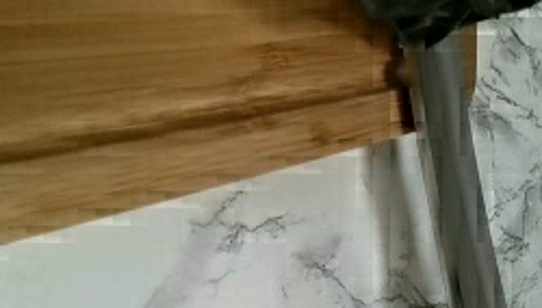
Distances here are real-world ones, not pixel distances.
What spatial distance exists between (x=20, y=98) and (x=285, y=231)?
0.090 metres

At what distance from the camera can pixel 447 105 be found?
191 millimetres

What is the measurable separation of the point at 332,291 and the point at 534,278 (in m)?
0.124

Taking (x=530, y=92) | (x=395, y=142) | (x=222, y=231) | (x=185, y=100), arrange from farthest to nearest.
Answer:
(x=530, y=92), (x=395, y=142), (x=222, y=231), (x=185, y=100)

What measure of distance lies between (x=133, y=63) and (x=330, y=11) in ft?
0.209

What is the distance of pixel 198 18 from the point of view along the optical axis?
158 millimetres

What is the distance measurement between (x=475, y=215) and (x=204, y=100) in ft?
0.294

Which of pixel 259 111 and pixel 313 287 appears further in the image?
pixel 313 287

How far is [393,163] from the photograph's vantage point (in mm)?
229

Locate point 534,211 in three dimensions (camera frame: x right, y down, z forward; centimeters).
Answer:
(11.6, 2.5, 28.9)

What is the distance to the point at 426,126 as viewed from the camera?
19.4cm

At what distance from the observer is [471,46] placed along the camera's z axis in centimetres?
22.7

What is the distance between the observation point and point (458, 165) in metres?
0.192

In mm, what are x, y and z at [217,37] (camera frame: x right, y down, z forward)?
(-13, -28, 162)

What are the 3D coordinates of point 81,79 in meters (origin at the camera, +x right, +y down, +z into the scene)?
(-0.039, -0.015, 0.140)

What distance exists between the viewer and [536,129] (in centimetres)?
29.3

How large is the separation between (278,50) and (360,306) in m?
0.092

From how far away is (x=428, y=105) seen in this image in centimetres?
19.2

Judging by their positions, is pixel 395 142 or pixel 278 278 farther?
pixel 395 142

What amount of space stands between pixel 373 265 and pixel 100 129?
0.374ft

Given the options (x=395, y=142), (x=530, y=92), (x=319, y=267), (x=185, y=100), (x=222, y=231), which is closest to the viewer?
(x=185, y=100)

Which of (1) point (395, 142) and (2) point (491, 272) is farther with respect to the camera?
(1) point (395, 142)

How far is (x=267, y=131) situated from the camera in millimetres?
170
